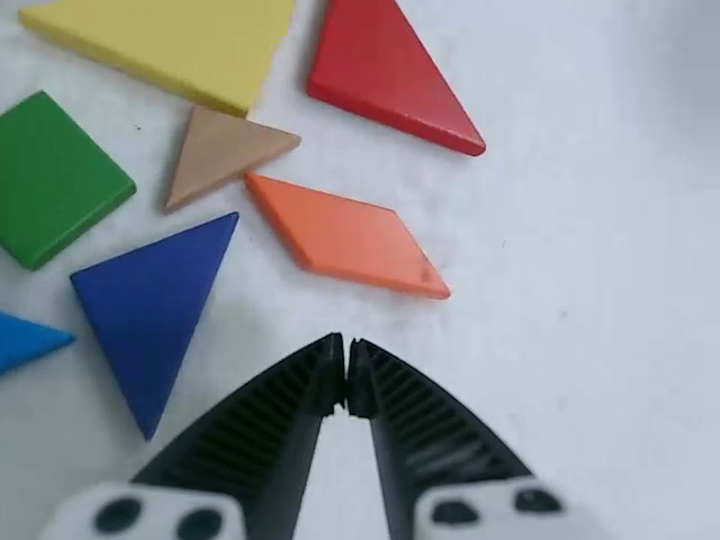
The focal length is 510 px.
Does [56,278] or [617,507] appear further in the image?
[617,507]

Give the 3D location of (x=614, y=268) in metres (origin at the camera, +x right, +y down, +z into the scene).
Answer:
(0.098, 0.002, 0.193)

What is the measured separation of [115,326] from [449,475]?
0.095 metres

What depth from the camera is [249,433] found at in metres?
0.092

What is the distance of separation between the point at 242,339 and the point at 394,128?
0.088 metres

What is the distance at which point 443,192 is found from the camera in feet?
0.582

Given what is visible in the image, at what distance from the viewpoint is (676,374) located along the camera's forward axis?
0.191 meters

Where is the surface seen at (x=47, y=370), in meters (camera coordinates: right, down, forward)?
(-0.078, 0.027, 0.130)

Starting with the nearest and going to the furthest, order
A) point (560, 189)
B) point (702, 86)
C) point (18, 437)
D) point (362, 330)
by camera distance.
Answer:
1. point (18, 437)
2. point (362, 330)
3. point (560, 189)
4. point (702, 86)

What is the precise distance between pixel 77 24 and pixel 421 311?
0.132 m

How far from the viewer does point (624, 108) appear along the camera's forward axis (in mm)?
211

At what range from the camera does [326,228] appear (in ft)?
0.517

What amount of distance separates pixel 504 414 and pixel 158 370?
0.107m

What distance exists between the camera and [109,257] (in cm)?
14.1

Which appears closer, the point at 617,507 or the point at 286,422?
the point at 286,422

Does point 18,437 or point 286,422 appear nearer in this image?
point 286,422

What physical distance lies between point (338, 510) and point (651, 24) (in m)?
0.238

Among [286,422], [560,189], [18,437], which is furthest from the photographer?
[560,189]

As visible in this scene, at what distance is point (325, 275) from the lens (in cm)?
15.8

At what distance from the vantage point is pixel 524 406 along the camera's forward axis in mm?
169

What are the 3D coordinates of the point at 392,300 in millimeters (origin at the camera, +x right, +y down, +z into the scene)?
(12, 12, 163)

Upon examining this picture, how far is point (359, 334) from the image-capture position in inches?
6.20

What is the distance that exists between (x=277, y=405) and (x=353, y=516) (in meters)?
0.066
